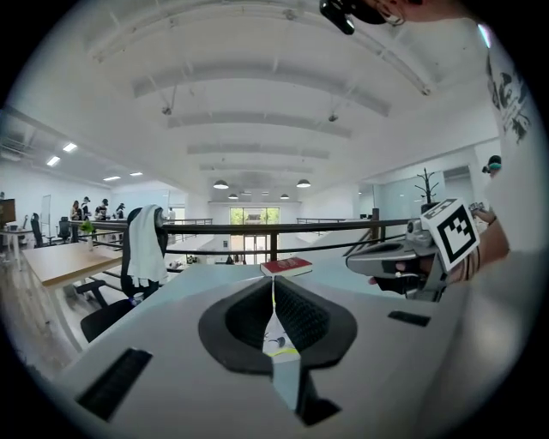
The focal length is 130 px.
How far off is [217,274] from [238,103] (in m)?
3.611

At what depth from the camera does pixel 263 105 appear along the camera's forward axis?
2.621 meters

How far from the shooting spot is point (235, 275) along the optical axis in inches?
26.55

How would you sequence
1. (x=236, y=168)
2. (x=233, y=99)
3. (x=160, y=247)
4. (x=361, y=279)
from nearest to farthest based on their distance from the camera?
(x=361, y=279), (x=160, y=247), (x=233, y=99), (x=236, y=168)

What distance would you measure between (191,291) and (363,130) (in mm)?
5297

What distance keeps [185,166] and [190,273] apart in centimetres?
489.7

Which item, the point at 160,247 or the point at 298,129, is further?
the point at 298,129

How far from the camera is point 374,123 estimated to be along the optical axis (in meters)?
2.751

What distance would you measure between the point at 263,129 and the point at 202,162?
3.014m

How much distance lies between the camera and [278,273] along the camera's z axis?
2.053 ft

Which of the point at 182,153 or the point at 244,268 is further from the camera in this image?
the point at 182,153

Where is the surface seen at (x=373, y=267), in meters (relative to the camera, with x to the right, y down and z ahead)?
(0.138, 0.072, 0.145)

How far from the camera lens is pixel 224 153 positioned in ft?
14.635

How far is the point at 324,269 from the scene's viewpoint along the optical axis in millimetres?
731

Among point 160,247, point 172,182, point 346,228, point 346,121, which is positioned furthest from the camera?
point 172,182

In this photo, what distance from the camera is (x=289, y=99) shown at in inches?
95.08

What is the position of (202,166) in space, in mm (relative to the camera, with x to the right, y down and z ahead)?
(-3089, -2139, 5035)

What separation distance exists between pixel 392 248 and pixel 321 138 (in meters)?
4.831

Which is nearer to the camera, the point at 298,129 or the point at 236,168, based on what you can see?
the point at 298,129

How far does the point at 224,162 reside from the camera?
16.589 feet

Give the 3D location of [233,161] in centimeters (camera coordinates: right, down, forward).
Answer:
(-167.6, -227.6, 507.0)

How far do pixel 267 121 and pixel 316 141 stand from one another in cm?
197.1

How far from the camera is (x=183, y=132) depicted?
3.049 m
